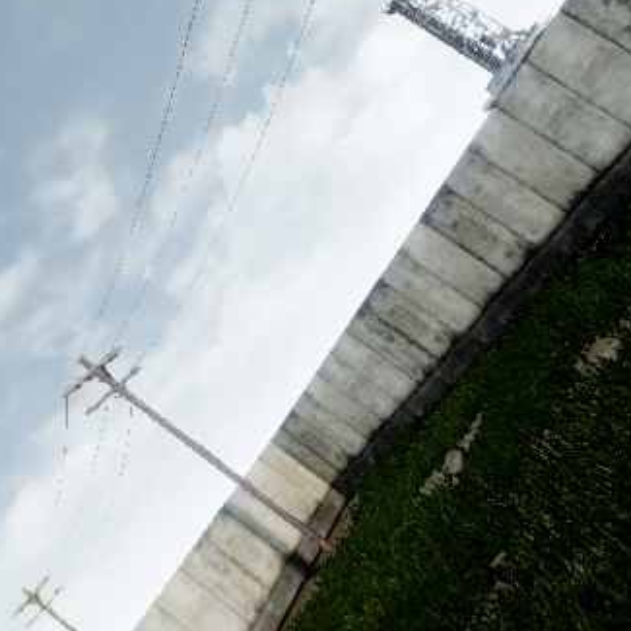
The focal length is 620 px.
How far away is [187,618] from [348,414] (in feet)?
25.8

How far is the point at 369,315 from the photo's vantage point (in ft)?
62.6

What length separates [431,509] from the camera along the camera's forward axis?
479 inches

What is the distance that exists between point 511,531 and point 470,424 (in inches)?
265

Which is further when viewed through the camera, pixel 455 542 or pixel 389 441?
pixel 389 441

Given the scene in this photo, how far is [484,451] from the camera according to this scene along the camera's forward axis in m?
10.8

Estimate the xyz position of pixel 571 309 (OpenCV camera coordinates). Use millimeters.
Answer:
(5008, -167, 11952)

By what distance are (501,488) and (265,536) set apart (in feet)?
46.0

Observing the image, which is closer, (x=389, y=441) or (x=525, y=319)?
(x=525, y=319)

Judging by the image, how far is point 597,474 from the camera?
7.24m

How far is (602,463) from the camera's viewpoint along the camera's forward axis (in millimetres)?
7220

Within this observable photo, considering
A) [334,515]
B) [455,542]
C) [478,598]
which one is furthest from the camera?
[334,515]

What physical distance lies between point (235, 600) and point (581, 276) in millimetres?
14972

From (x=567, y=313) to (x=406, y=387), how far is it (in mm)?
8983

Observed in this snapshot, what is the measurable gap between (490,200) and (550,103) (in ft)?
9.14

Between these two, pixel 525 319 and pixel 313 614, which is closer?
pixel 525 319

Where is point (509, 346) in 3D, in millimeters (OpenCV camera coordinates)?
(4521, 646, 14331)

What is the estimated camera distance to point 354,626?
11.9 m

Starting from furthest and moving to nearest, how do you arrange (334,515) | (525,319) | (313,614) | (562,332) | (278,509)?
1. (334,515)
2. (278,509)
3. (313,614)
4. (525,319)
5. (562,332)

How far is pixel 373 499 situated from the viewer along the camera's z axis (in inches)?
737

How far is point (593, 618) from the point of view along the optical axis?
5323 mm

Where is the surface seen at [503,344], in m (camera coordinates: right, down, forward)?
(4.71, 0.65, 15.40)

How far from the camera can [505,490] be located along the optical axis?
9509 millimetres
